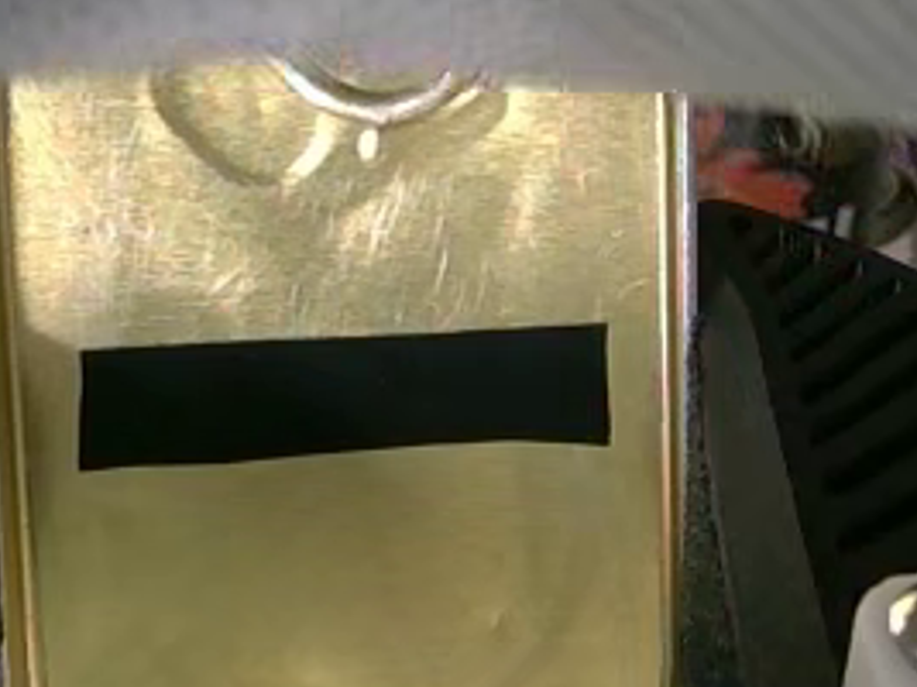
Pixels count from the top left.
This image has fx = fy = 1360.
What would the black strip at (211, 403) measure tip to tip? 4.1 centimeters
